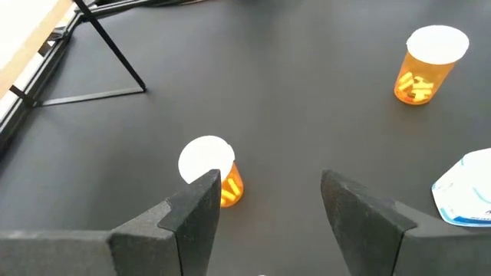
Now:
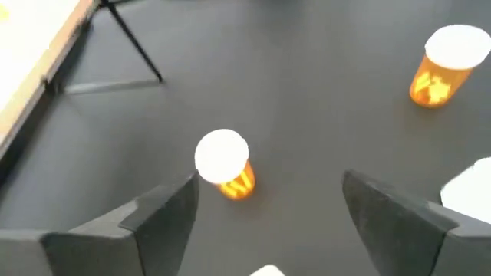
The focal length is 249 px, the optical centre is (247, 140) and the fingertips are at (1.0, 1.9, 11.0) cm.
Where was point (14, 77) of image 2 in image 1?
out of view
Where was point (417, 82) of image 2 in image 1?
[401, 81]
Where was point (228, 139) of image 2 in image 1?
[213, 146]
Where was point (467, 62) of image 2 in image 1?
[448, 57]
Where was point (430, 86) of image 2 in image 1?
[413, 84]
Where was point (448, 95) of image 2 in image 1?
[432, 91]
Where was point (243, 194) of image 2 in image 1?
[232, 201]
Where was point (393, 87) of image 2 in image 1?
[376, 86]
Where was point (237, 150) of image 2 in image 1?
[223, 156]
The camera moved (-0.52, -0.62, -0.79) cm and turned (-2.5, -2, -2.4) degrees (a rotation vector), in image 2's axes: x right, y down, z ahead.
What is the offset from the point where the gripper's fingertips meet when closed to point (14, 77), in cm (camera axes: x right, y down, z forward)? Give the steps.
In image 1: out of view, so can't triangulate
Estimated depth ≈ 19.2 cm
Right of the camera ≈ -18.2 cm
Down from the camera ≈ -5.0 cm
From the fingertips = (right, down, depth) − fingertips = (-18.2, -5.0, 19.2) − (1.0, 1.9, 11.0) = (-19.2, -6.9, 8.2) cm
Between the fingers? no
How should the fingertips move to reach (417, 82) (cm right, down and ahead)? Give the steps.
In image 1: (401, 81)
Lens distortion: small
With the camera's turn undone = (401, 81) rotated by (2.5, 2, 2.4) degrees = (418, 75)
Disparity in y = 75 − 82 = -7 px, too small to triangulate
Estimated depth ≈ 26.0 cm
Right of the camera ≈ 18.0 cm
Down from the camera ≈ -6.2 cm
From the fingertips = (right, down, depth) − fingertips = (18.0, -6.2, 26.0) − (1.0, 1.9, 11.0) = (17.0, -8.1, 15.0) cm
Between the fingers? no
